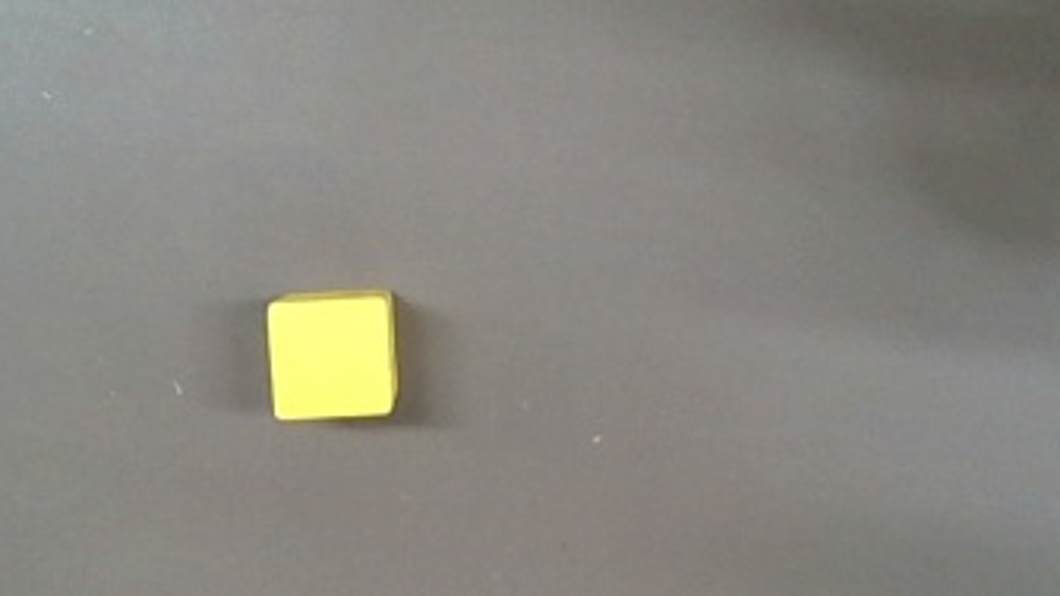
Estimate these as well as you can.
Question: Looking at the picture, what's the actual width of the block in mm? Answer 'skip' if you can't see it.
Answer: 55

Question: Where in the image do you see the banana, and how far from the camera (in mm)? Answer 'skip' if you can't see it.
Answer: skip

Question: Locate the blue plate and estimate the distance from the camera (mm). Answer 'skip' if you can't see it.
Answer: skip

